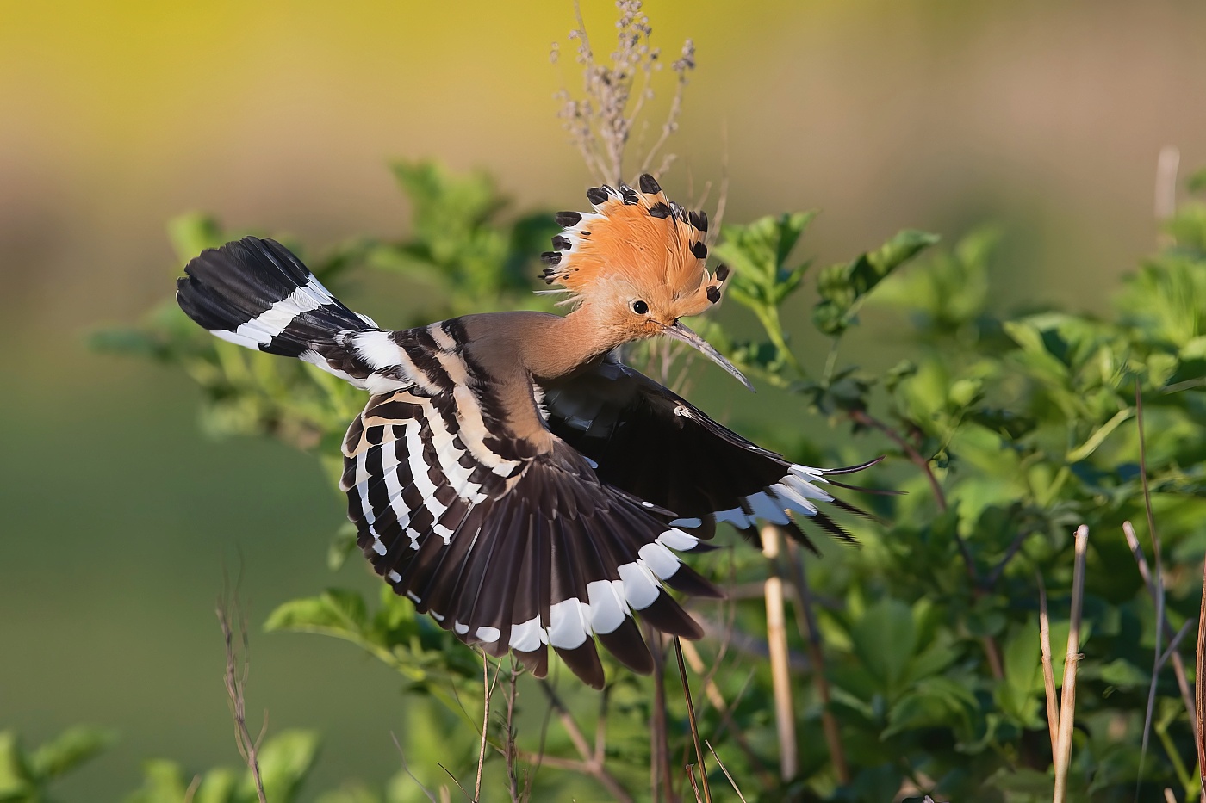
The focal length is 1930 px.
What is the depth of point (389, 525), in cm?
92.6
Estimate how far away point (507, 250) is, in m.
1.235
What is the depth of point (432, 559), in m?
0.907
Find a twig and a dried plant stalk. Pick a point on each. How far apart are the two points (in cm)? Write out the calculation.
Twig: pixel (1070, 672), depth ≈ 84.5 cm
Dried plant stalk: pixel (778, 655), depth ≈ 101.1 cm
Difference across the image ≈ 11.4 cm
Depth difference = 101.1 - 84.5 = 16.6 cm
Straight-line distance = sqrt(difference across the image^2 + depth difference^2) = sqrt(11.4^2 + 16.6^2) = 20.1 cm
